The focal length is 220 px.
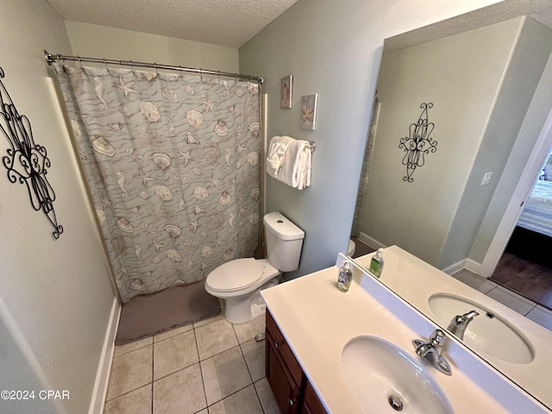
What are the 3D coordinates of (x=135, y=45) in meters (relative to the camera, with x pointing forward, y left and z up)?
(1.76, 1.11, 1.28)

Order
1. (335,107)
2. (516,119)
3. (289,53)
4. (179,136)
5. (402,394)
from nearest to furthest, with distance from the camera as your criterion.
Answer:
(516,119), (402,394), (335,107), (289,53), (179,136)

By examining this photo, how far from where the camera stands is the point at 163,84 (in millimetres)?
1522

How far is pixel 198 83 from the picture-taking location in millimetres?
1603

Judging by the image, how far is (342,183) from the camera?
1.18m

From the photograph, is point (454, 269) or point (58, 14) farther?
point (58, 14)

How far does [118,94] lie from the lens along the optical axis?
144cm

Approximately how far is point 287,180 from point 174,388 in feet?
4.77

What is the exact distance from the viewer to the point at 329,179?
4.19ft

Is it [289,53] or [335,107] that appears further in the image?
[289,53]

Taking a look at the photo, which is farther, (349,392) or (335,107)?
(335,107)

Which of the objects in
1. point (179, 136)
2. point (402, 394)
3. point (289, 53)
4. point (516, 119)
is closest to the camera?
point (516, 119)

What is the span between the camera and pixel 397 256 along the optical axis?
39.1 inches

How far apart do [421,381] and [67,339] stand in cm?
150

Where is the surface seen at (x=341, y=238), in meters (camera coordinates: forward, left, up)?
(1.25, -0.37, -0.18)

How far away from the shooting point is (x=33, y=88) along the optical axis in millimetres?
1108

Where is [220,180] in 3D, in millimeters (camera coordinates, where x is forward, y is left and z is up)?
(1926, 482, 228)

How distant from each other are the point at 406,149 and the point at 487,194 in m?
0.31

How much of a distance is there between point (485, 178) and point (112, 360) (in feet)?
7.39

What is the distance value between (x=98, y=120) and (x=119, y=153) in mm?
223

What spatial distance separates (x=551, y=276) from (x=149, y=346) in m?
2.12

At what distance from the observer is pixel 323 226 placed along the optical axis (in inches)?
55.2

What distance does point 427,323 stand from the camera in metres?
0.84
